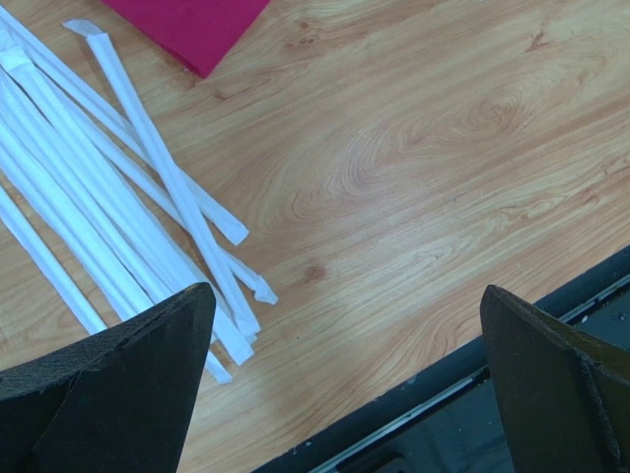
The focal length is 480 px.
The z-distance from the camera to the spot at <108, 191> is 31.3 centimeters.
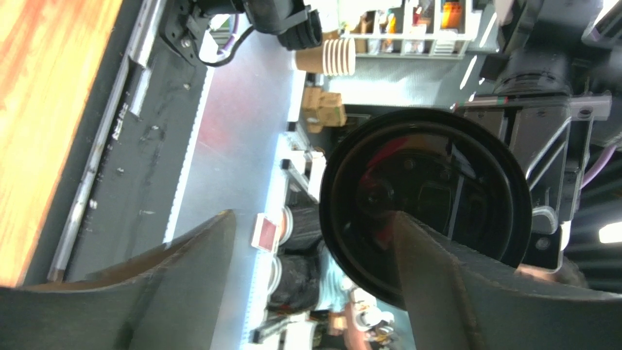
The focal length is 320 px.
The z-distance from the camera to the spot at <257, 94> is 65.1 centimeters.
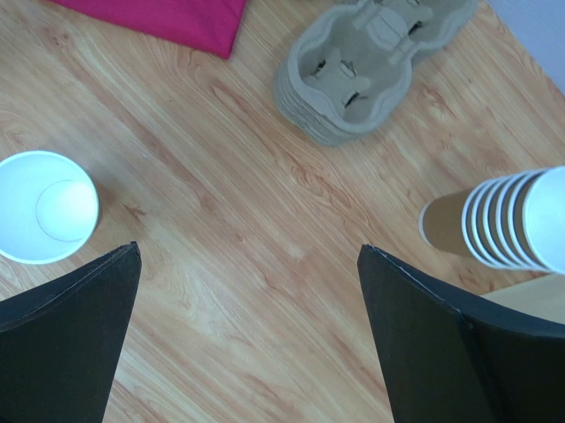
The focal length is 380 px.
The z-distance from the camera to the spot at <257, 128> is 42.1 centimeters.
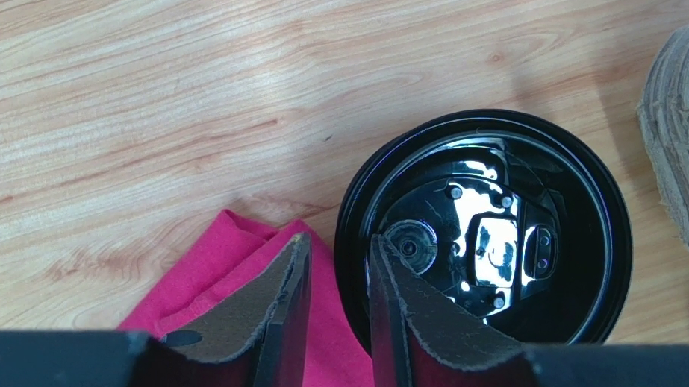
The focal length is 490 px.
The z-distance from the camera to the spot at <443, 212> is 14.7 centimeters.
